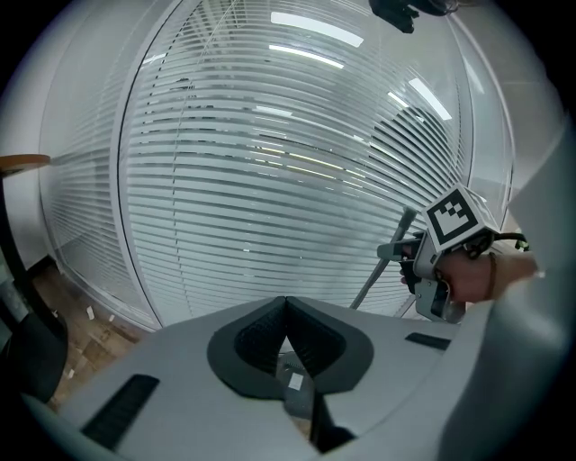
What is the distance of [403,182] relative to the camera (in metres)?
0.25

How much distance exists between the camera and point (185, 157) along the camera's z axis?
188 mm

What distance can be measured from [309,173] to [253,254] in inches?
7.48

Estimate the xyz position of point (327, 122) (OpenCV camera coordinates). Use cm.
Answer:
(6.9, -18.7, 19.4)

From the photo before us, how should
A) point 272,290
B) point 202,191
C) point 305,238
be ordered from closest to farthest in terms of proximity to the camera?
point 202,191 < point 305,238 < point 272,290

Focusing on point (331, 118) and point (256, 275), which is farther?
point (256, 275)

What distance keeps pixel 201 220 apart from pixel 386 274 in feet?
1.65

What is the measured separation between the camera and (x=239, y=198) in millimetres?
229

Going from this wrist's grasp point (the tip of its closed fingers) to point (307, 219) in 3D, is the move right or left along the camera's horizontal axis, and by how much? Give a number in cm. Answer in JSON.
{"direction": "right", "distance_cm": 3.1}

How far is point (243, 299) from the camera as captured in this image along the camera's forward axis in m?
0.32

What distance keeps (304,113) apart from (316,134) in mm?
41

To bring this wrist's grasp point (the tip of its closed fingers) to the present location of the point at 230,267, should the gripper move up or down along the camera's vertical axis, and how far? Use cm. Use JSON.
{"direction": "down", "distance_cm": 2.8}

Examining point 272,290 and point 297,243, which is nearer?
point 297,243

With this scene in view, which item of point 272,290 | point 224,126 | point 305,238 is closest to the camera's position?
point 224,126

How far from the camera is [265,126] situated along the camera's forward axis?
189 millimetres

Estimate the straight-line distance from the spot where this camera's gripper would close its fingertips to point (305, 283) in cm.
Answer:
22.5

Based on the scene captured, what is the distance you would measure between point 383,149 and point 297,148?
0.596 ft

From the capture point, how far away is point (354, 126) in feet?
0.65

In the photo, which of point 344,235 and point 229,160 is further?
point 344,235

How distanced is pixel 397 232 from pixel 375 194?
91mm

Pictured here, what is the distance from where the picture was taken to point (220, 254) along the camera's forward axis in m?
0.26

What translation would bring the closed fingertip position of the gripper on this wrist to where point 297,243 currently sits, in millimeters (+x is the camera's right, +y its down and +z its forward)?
(13, -27, 165)

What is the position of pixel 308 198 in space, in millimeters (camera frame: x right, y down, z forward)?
(38, -59, 243)

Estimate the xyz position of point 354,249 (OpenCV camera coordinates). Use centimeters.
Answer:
(15.7, 4.5, 29.8)

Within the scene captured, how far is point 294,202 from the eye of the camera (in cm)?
24.2

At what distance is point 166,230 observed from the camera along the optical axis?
230mm

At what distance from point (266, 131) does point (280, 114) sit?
3.6cm
